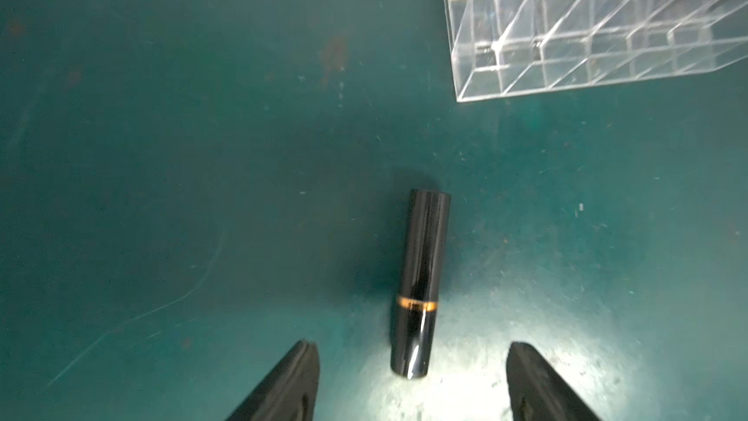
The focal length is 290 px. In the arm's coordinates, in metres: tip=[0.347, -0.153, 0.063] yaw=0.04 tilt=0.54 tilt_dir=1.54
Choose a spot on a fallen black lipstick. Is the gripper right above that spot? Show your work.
Fallen black lipstick: pixel (418, 275)
Spot straight below the gripper: (410, 323)
Error right in the image ≈ 0.004 m
Error up in the image ≈ 0.020 m
Image right, in the arm's axes = (cos(yaw), sin(yaw)) = (cos(0.04), sin(0.04)) = (0.999, 0.040)
Image up, in the arm's axes = (-sin(yaw), cos(yaw)) = (-0.040, 0.999)
Move = error right * image right + error up * image up = 0.004 * (0.999, 0.040) + 0.020 * (-0.040, 0.999) = (0.003, 0.020) m
Target = tip + move = (0.347, -0.153) + (0.003, 0.020) = (0.350, -0.133) m
Distance to move = sqrt(0.003^2 + 0.020^2) = 0.02022 m
Lined up (within 0.02 m)? 0.02022 >= 0.02, so no
